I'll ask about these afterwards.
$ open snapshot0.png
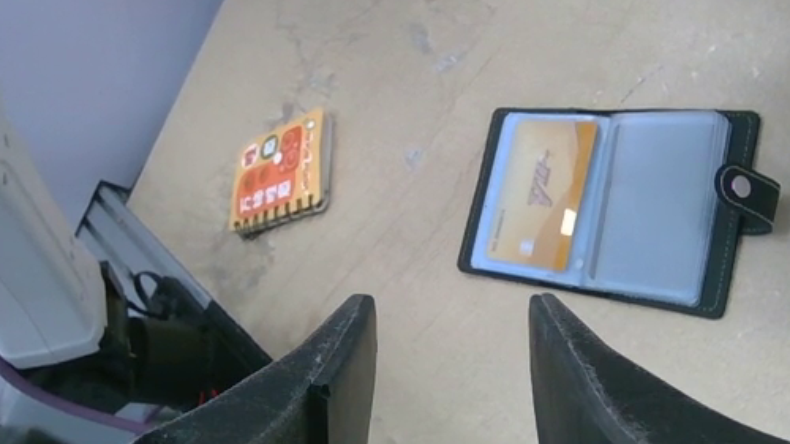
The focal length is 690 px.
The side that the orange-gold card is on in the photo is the right.
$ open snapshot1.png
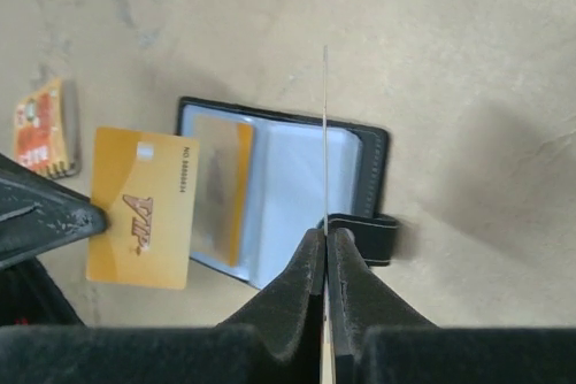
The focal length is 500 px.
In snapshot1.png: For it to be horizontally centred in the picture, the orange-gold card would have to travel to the right.
